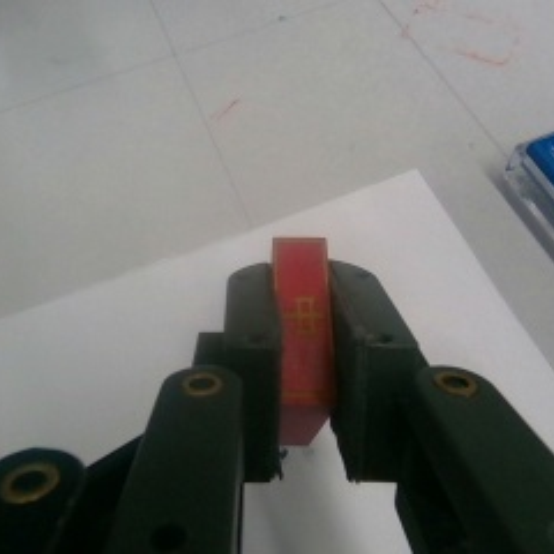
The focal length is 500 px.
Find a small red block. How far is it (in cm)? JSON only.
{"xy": [301, 335], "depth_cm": 9.1}
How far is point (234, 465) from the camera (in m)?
0.056
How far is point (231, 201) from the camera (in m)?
0.176
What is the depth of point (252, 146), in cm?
18.6
